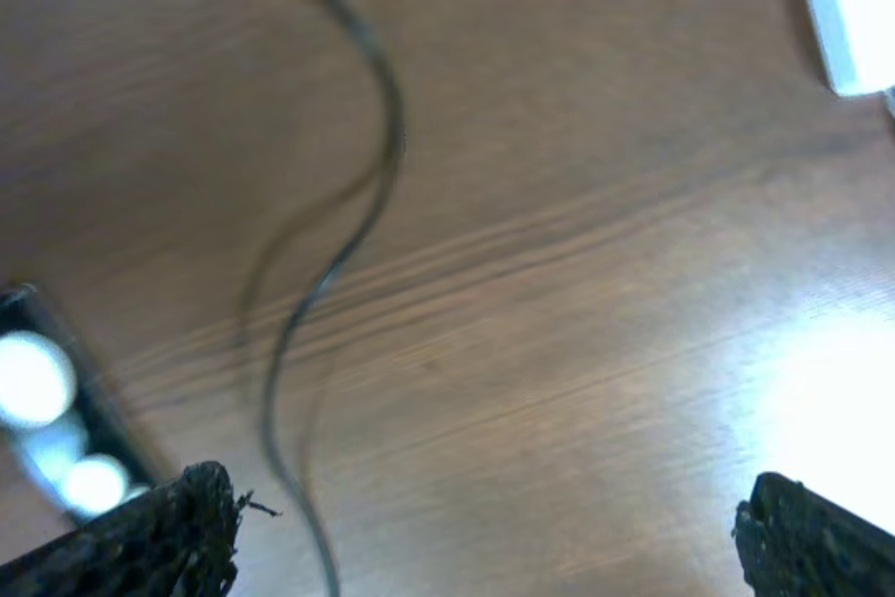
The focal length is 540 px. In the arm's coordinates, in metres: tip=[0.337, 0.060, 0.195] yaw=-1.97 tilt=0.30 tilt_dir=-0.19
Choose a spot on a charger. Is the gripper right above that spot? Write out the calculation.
Charger: pixel (890, 40)
Going straight down, the gripper lands at: (520, 310)
Error right in the picture: about 0.168 m
Error up in the picture: about 0.130 m
Picture right, in the arm's axes = (cos(yaw), sin(yaw)) = (cos(-1.97), sin(-1.97)) = (-0.389, -0.921)
Picture up, in the arm's axes = (-sin(yaw), cos(yaw)) = (0.921, -0.389)
Move = error right * picture right + error up * picture up = 0.168 * (-0.389, -0.921) + 0.130 * (0.921, -0.389) = (0.054, -0.205) m
Goal = tip + move = (0.337, 0.060) + (0.054, -0.205) = (0.391, -0.145) m
Distance to move = sqrt(0.054^2 + (-0.205)^2) = 0.212 m
Lined up (within 0.02 m)? 0.212 >= 0.02, so no
